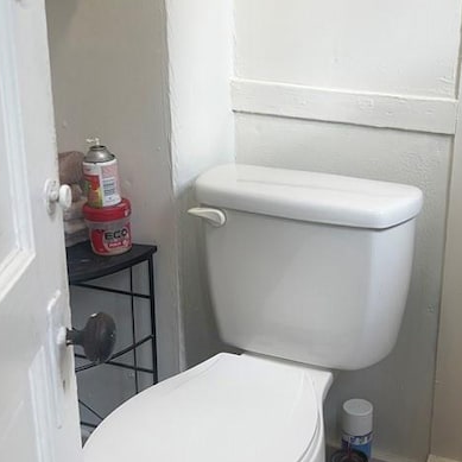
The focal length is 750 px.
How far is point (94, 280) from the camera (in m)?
1.579
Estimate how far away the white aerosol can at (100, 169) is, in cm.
154.0
